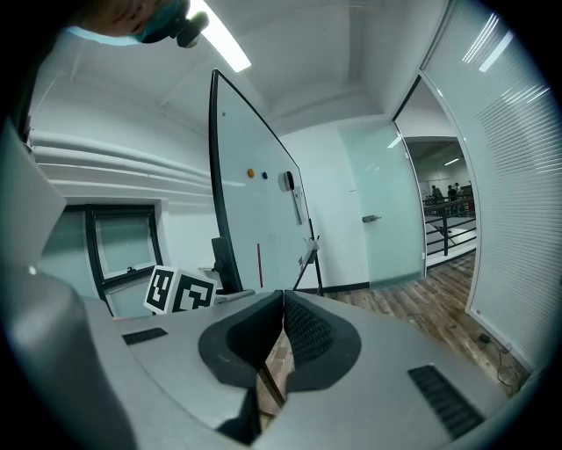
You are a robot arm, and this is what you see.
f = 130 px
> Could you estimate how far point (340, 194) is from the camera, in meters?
approx. 1.69 meters
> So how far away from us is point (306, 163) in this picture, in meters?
approx. 1.81 meters
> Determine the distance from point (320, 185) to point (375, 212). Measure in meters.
approx. 0.84 meters
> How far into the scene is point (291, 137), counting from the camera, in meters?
approx. 1.87 meters
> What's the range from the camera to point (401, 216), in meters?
approx. 1.42 meters
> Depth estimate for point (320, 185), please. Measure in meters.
approx. 1.77 meters
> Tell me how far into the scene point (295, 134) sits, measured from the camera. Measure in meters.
approx. 1.84 meters
